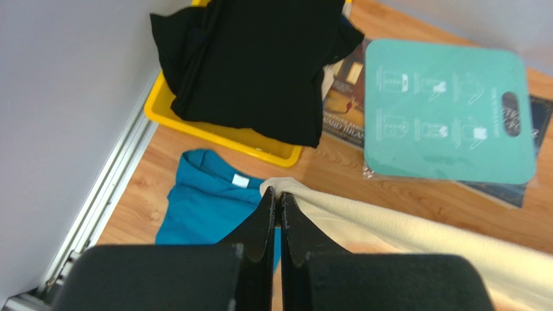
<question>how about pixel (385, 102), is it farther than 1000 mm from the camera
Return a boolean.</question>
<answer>False</answer>
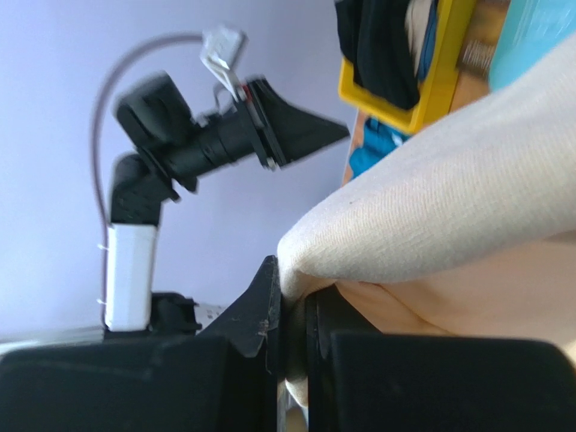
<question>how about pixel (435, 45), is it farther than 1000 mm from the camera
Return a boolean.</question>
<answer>False</answer>
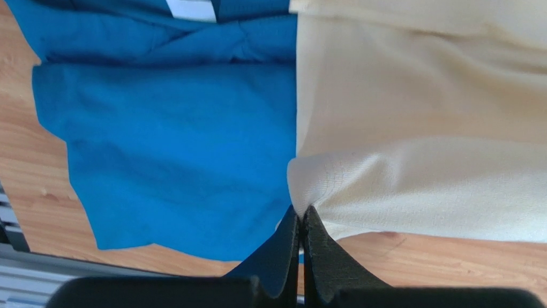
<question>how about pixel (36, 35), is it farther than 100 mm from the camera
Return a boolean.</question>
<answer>True</answer>
